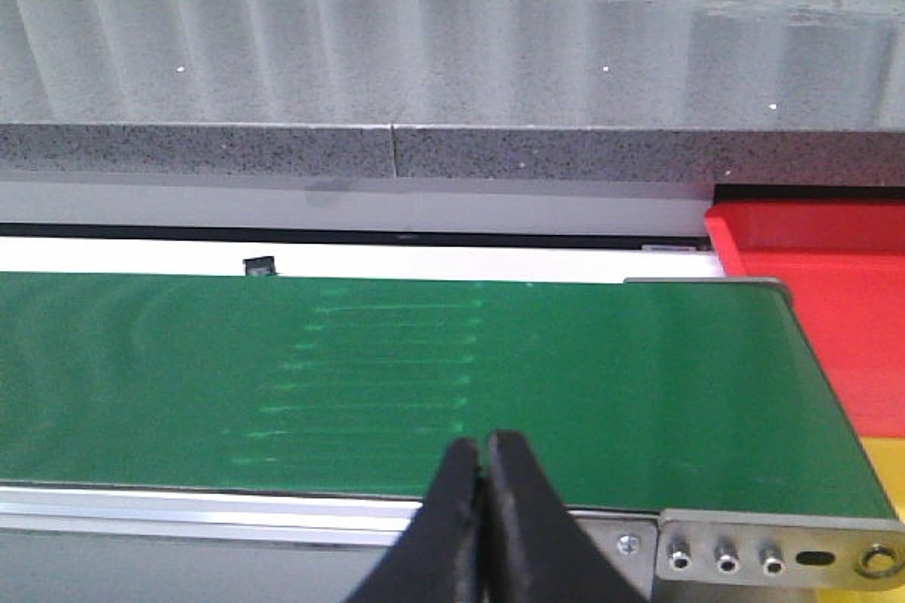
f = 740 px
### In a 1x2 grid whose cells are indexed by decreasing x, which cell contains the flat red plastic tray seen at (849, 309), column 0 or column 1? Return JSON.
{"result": "column 0"}

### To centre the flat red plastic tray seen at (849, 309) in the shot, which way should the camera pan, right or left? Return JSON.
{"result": "right"}

